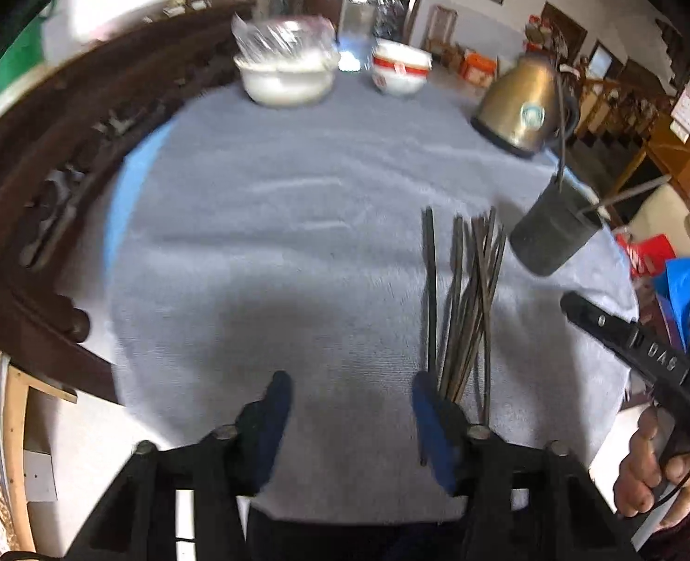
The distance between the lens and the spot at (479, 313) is 23 centimetres.
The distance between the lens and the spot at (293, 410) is 17 centimetres.
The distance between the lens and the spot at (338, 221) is 27 centimetres.
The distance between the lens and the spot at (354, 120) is 40 centimetres.
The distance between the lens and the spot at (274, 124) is 36 centimetres.
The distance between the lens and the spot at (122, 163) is 29 centimetres.
